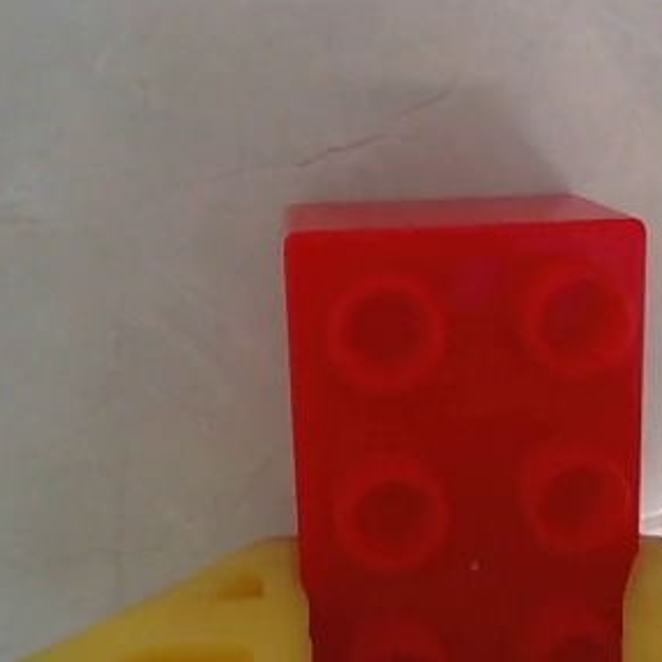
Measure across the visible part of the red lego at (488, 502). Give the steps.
Actual size ~ 3.0 cm
Edge pixels: (298, 502), (637, 502)
Apparent size = 637 - 298 = 339 px
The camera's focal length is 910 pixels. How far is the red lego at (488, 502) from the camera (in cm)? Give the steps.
Distance from the camera = focal length * actual size / apparent size = 910 * 3.0 / 339 = 8.1 cm
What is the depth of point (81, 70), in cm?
8.9
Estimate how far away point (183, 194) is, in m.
0.092
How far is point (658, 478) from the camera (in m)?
0.106
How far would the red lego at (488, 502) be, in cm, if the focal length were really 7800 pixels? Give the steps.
Distance from the camera = focal length * actual size / apparent size = 7800 * 3.0 / 339 = 69.0 cm
